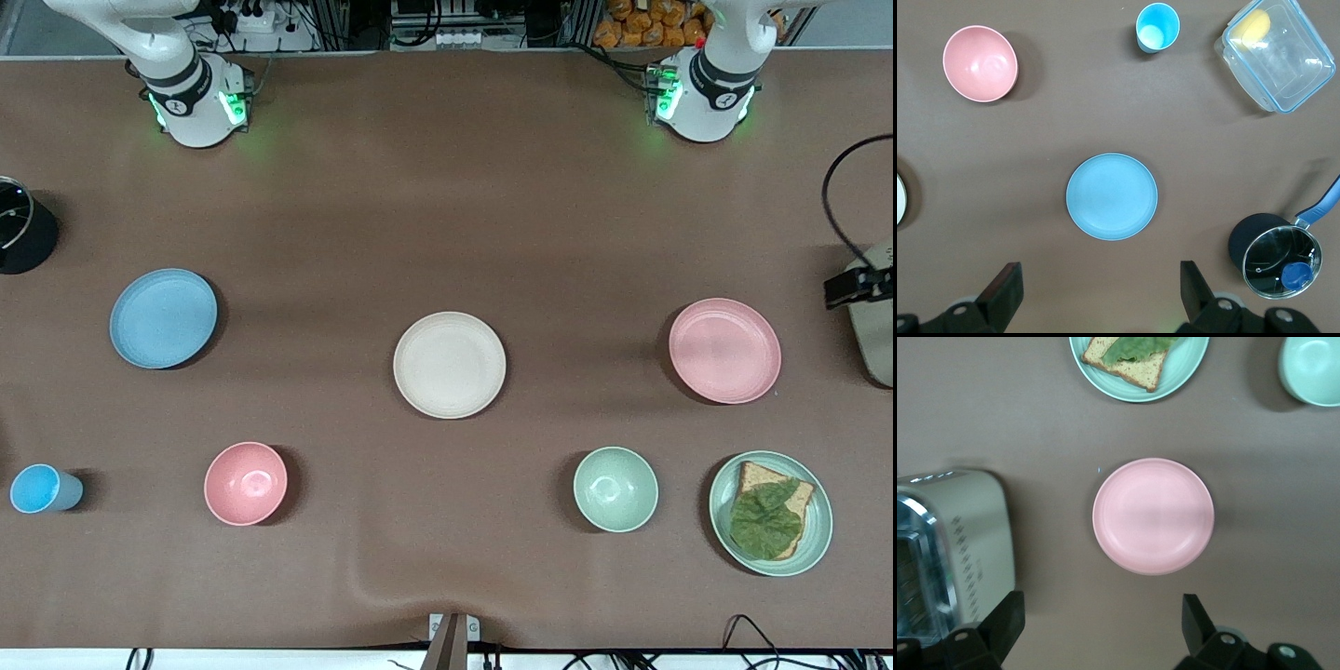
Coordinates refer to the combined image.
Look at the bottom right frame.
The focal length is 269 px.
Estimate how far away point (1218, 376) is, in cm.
40.4
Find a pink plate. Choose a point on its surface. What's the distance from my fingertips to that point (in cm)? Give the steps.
Where the fingertips would meet: pixel (1103, 608), depth ≈ 16.4 cm
Pink plate: pixel (1153, 516), depth ≈ 46.6 cm
Forward = object depth - fingertip depth = 46.6 - 16.4 = 30.2 cm
Right of the fingertips ≈ 6.7 cm
Down from the fingertips ≈ -4.5 cm
Total distance = sqrt(forward^2 + right^2 + down^2) = sqrt(30.2^2 + 6.7^2 + (-4.5)^2) = 31.3 cm
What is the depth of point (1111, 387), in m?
0.408
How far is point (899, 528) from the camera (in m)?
0.302
